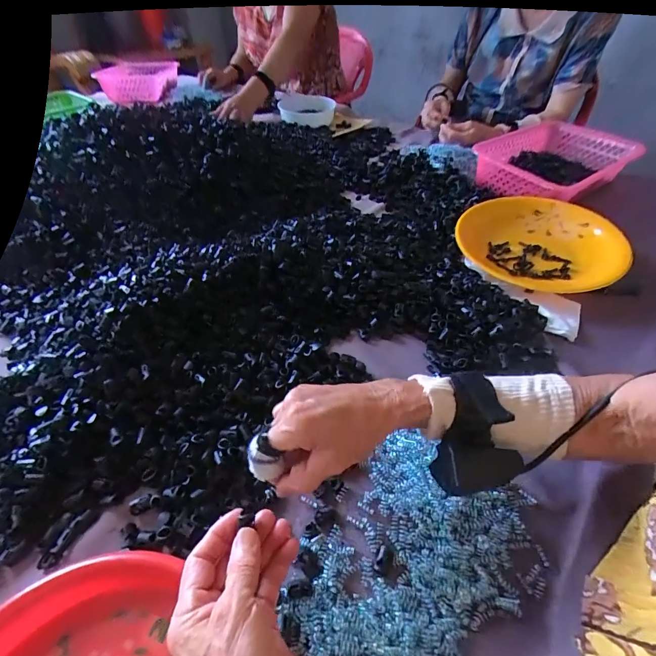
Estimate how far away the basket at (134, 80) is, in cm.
123.5
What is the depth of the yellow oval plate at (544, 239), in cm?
59.2
